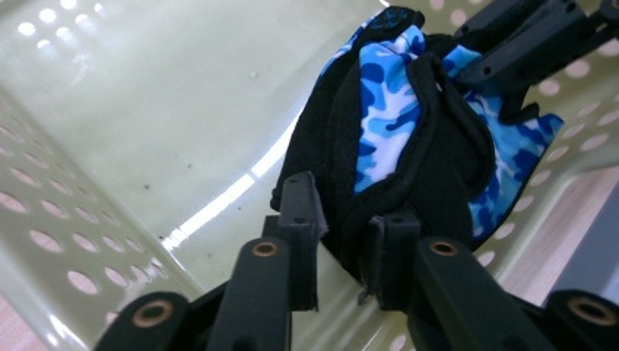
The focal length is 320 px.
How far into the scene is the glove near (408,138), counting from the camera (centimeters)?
The camera is 9.0 cm from the glove near (408,138).
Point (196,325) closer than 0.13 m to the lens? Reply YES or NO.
YES.
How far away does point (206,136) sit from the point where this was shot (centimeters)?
The camera is 16.5 cm from point (206,136).
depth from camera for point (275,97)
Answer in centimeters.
That's 17.4 cm.
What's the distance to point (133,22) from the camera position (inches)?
Roughly 7.0 in.
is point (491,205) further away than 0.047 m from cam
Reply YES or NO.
YES.
